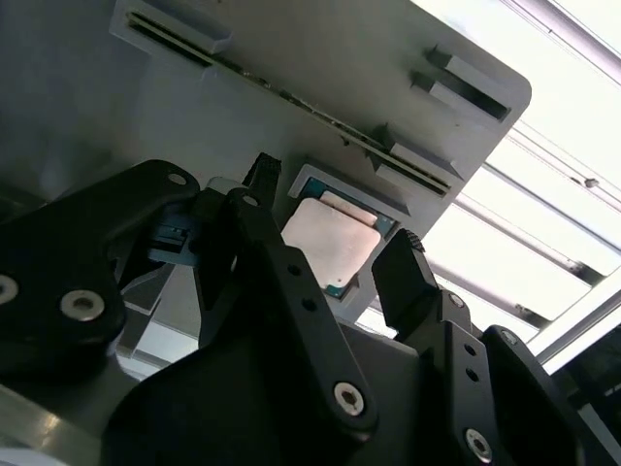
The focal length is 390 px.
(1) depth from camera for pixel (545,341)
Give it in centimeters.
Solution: Around 24 centimeters.
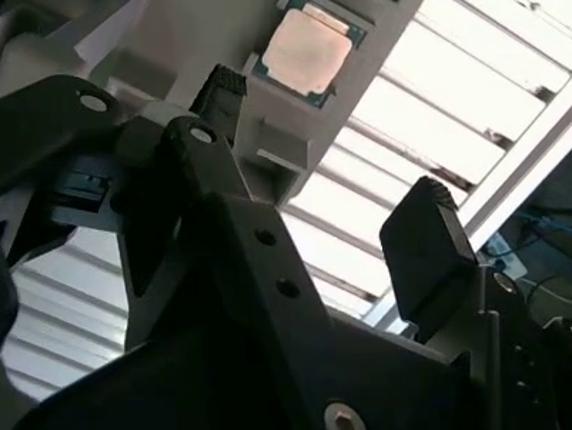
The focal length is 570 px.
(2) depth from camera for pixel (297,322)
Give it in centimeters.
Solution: Around 8 centimeters.
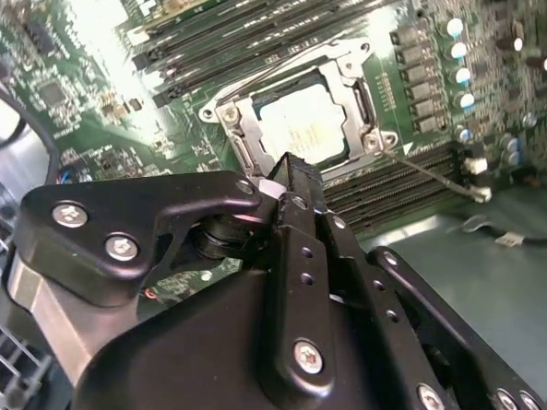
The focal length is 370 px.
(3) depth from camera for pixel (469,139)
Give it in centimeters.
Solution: Around 22 centimeters.
